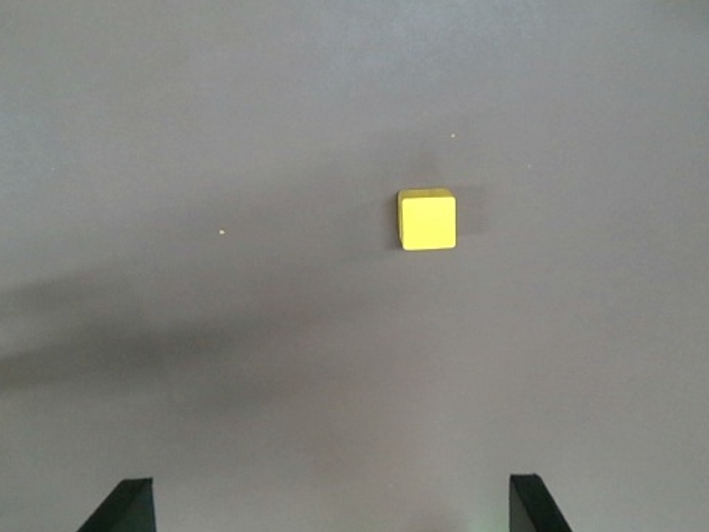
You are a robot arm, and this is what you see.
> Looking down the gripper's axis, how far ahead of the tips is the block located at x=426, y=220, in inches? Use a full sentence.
The along-axis distance from the fingertips to the block located at x=426, y=220 works out to 15.8 in.
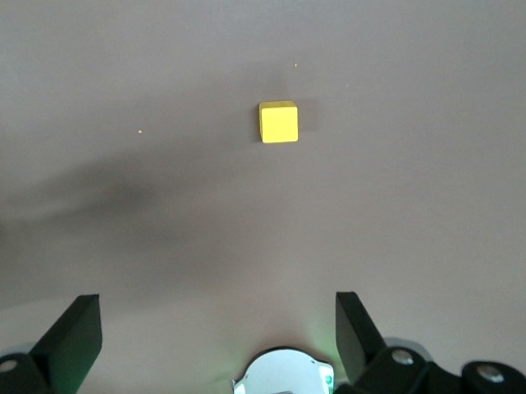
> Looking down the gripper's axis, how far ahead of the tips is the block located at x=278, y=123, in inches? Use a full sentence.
The along-axis distance from the fingertips to the block located at x=278, y=123 works out to 15.4 in.
